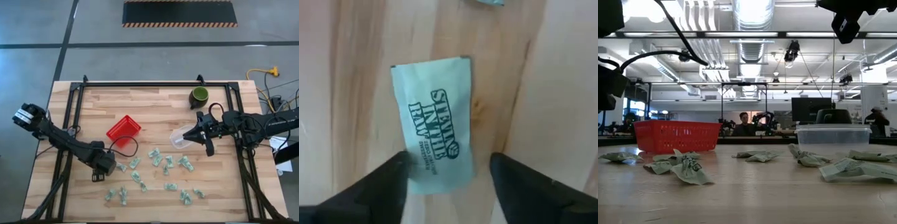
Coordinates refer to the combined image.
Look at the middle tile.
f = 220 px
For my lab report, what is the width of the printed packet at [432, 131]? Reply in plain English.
Maybe 3.0 cm.
